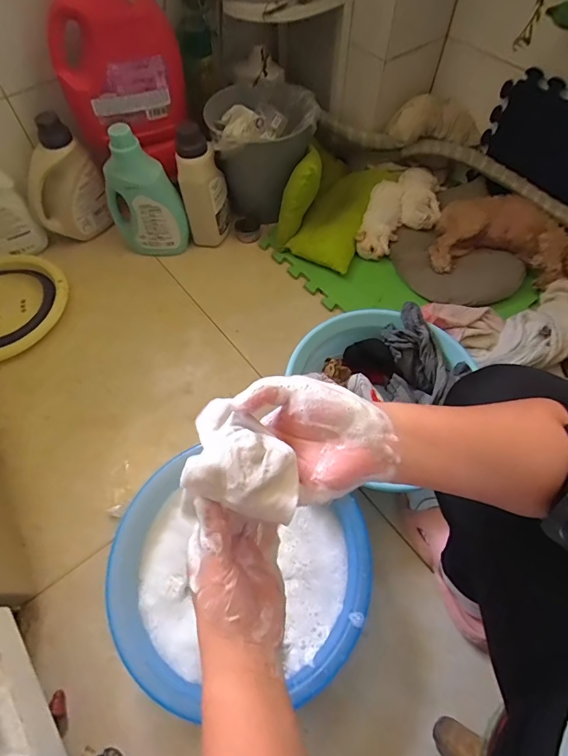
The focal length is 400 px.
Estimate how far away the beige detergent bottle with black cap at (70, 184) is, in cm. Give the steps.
Endpoints: (48, 111), (76, 240)
Physical size ≈ 32.1 cm
Size in the image = √((76 − 48)² + (240 − 111)²) = 132 px
Distance from the camera = focal length × physical size / size in the image = 400 × 32.1 / 132 = 97.3 cm
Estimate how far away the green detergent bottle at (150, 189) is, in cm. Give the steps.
Endpoints: (111, 125), (176, 255)
Physical size ≈ 33.8 cm
Size in the image = √((176 − 111)² + (255 − 125)²) = 145 px
Distance from the camera = focal length × physical size / size in the image = 400 × 33.8 / 145 = 93.2 cm
